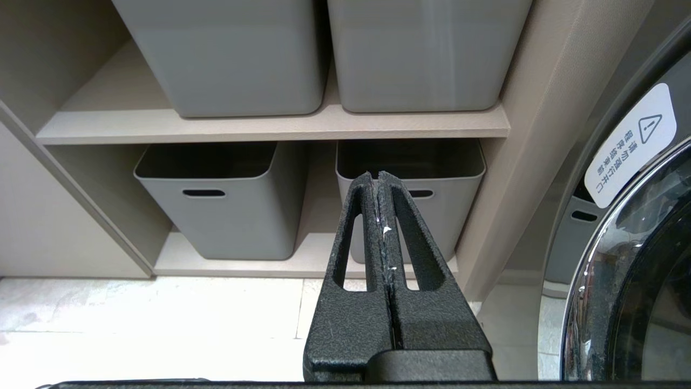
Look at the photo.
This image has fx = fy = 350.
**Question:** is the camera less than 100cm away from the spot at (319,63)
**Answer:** Yep.

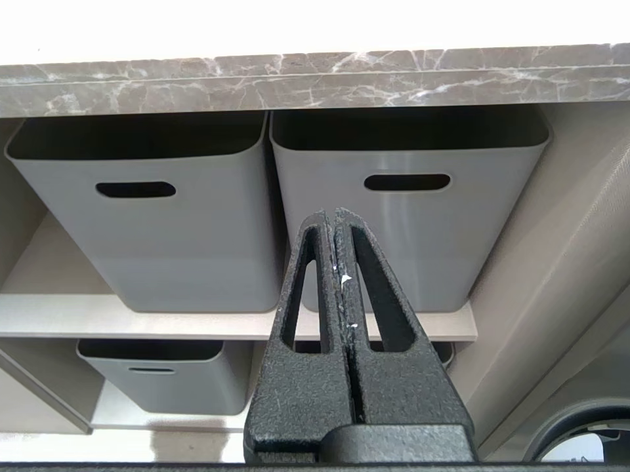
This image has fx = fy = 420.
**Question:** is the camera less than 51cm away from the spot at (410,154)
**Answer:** Yep.

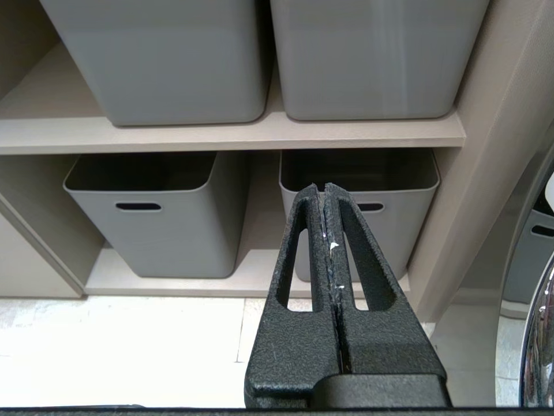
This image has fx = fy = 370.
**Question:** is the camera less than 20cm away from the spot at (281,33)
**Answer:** Nope.

